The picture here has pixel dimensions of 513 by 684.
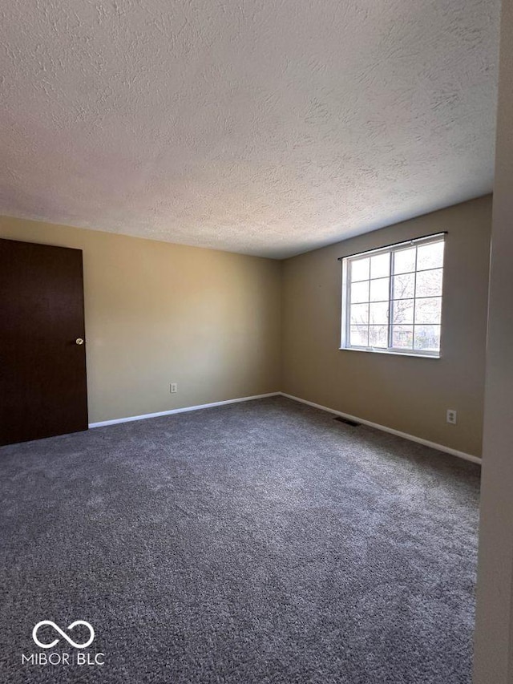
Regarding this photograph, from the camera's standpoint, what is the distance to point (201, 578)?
54.1 inches

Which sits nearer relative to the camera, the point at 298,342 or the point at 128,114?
the point at 128,114

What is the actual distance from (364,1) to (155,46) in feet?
2.58

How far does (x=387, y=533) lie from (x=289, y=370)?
313 centimetres

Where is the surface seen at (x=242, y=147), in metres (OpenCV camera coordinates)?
(-0.09, -1.20, 1.77)

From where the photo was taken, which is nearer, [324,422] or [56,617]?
[56,617]

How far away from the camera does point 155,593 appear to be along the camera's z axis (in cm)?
129

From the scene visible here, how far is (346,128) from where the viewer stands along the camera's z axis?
1.60m

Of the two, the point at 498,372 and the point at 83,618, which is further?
the point at 83,618

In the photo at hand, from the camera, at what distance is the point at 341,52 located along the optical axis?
46.0 inches

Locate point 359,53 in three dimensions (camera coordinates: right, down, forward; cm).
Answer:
(42, -118, 117)

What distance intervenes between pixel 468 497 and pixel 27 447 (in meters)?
3.87

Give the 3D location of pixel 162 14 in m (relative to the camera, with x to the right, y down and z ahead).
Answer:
(-0.34, -1.17, 1.02)

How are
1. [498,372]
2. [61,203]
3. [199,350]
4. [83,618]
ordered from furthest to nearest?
[199,350] > [61,203] > [83,618] > [498,372]

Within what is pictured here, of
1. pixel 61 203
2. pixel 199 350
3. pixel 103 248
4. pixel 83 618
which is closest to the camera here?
pixel 83 618

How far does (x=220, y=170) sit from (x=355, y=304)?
2385 mm

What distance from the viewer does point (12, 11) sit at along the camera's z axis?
1.00m

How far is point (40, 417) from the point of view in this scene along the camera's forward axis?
3.06 meters

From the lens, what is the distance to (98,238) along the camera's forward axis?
11.1ft

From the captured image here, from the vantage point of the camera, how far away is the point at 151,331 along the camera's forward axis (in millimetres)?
3789

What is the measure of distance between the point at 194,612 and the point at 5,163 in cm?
284

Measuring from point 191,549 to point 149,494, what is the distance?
666 millimetres

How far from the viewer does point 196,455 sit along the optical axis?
268cm
